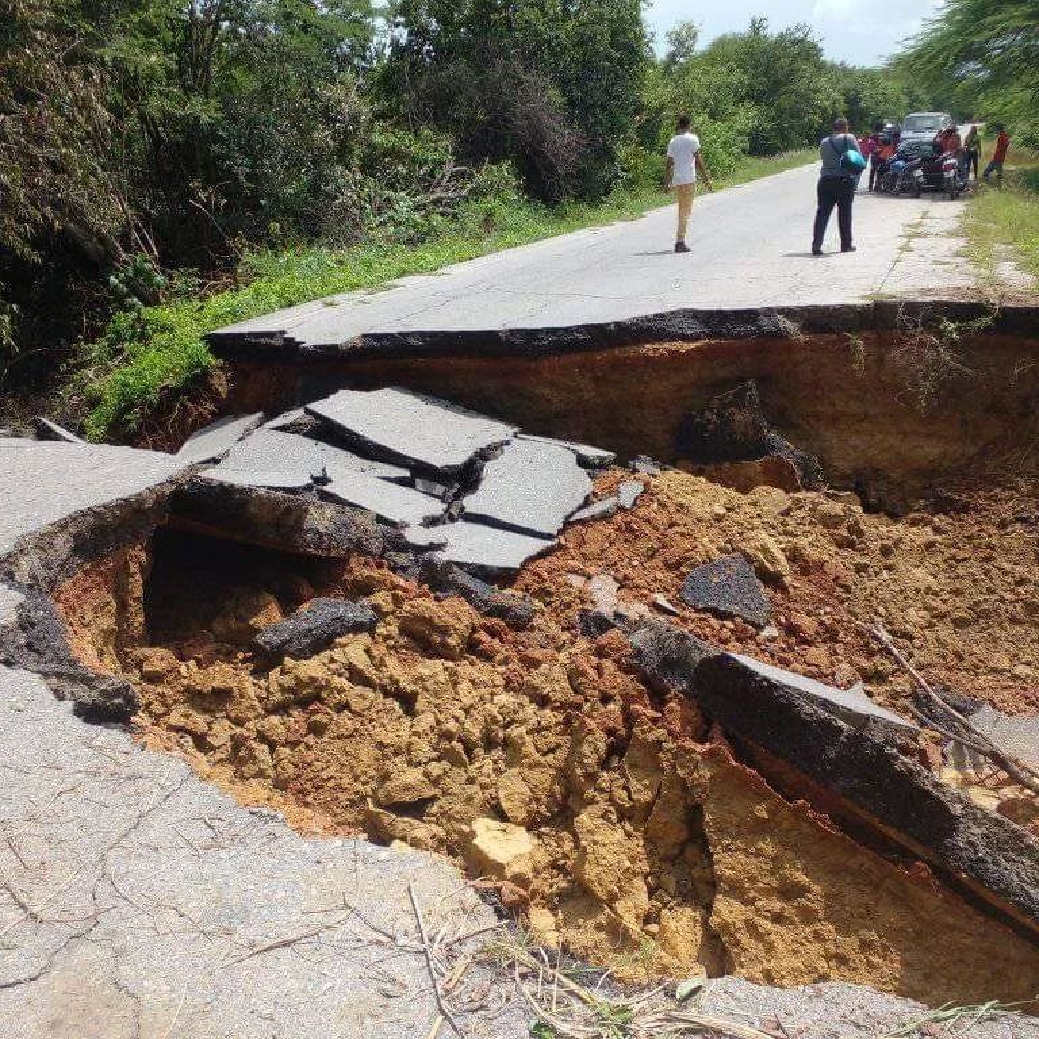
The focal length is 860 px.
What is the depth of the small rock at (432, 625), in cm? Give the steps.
Endpoints: (398, 619), (476, 619)
Actual span ≈ 36.2 cm
Span in pixels = 476 - 398 = 78 px
Distance = focal length * actual span / span in pixels = 860 * 36.2 / 78 = 399.1 cm
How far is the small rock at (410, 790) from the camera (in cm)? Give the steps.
Endpoints: (376, 798), (434, 783)
Actual span ≈ 21.0 cm
Span in pixels = sqrt((434 - 376)^2 + (798 - 783)^2) = 60 px
Distance = focal length * actual span / span in pixels = 860 * 21.0 / 60 = 301.0 cm
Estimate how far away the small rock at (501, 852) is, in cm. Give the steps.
Endpoints: (466, 845), (535, 858)
Actual span ≈ 22.1 cm
Span in pixels = sqrt((535 - 466)^2 + (858 - 845)^2) = 70 px
Distance = focal length * actual span / span in pixels = 860 * 22.1 / 70 = 271.5 cm
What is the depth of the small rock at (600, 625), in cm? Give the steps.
Endpoints: (578, 624), (616, 624)
Actual span ≈ 17.9 cm
Span in pixels = 616 - 578 = 38 px
Distance = focal length * actual span / span in pixels = 860 * 17.9 / 38 = 405.1 cm
